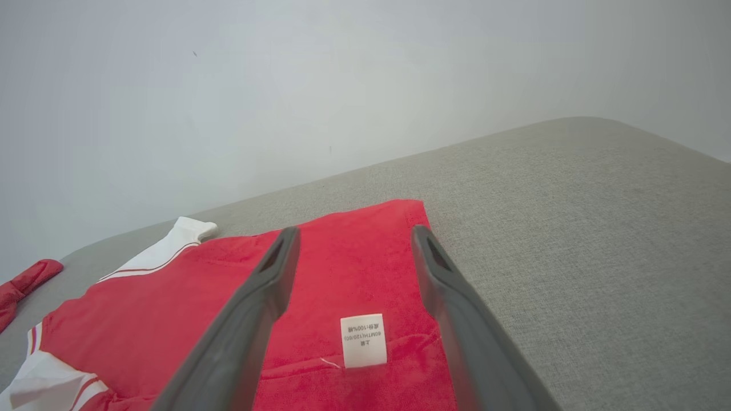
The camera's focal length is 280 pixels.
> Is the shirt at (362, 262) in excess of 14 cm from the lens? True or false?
True.
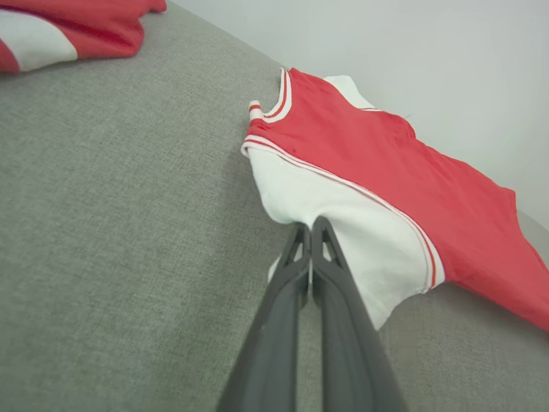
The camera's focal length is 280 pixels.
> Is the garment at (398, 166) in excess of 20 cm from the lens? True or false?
True.
